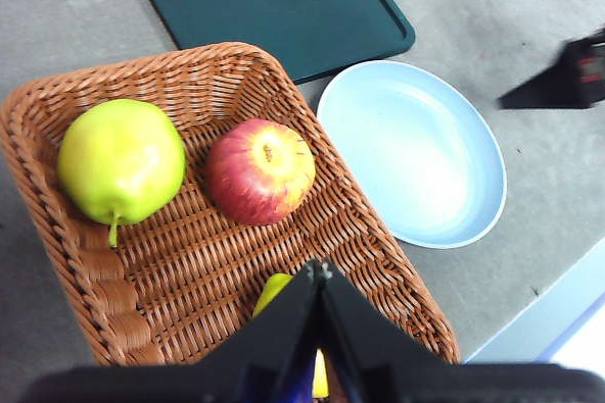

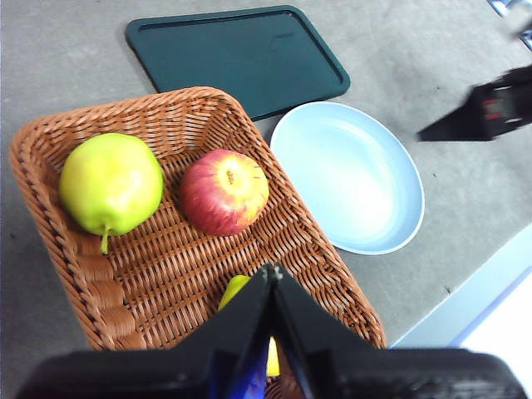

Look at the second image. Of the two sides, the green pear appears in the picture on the left.
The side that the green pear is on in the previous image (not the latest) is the left.
